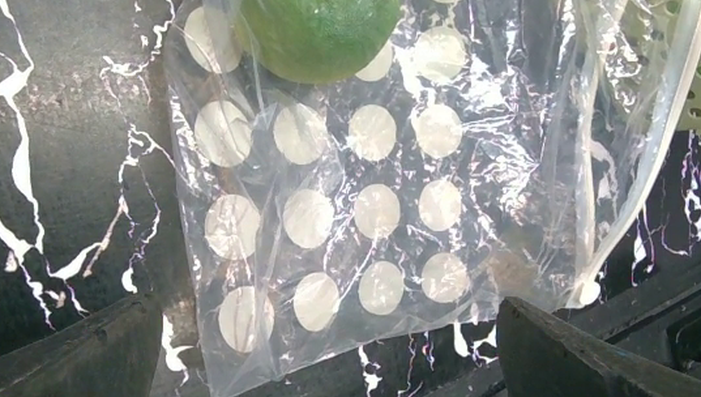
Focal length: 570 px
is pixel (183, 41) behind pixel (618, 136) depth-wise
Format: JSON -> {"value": false}
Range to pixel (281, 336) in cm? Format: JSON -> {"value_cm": 27.4}
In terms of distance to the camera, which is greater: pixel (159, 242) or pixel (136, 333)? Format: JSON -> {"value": "pixel (159, 242)"}
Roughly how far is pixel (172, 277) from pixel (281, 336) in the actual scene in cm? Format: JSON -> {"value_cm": 6.2}
